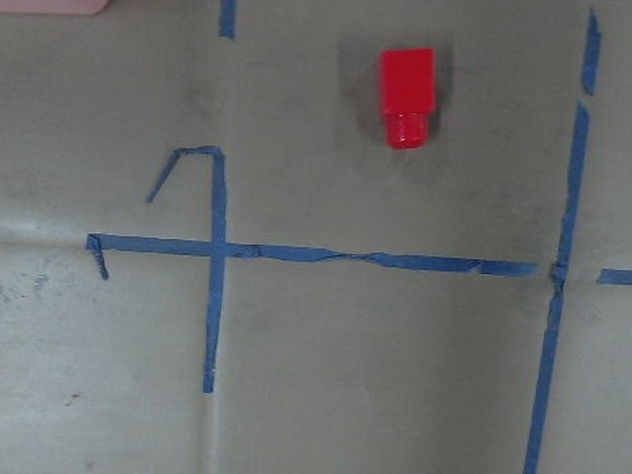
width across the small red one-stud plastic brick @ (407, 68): 0.032m.
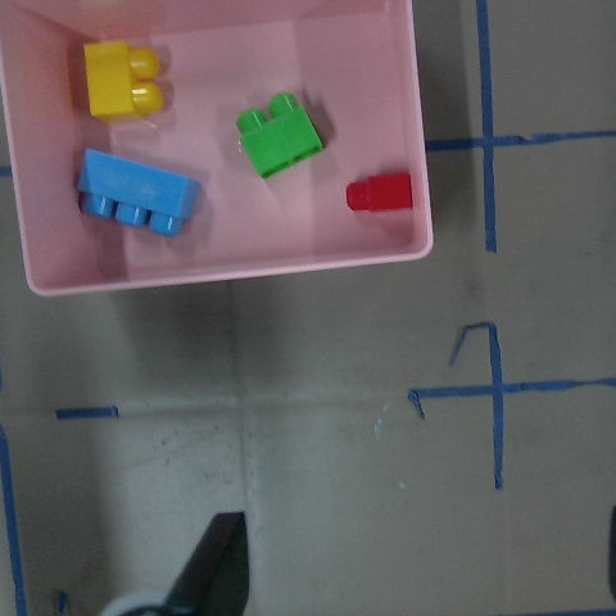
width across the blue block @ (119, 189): 0.055m.
